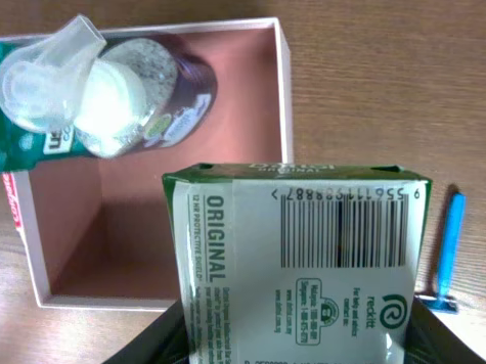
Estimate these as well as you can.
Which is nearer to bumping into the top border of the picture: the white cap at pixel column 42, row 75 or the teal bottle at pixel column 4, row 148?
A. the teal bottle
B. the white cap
B.
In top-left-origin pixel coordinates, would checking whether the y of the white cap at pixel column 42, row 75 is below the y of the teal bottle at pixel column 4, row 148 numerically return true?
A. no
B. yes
B.
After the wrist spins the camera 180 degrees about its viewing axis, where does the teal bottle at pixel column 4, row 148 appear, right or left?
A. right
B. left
A.
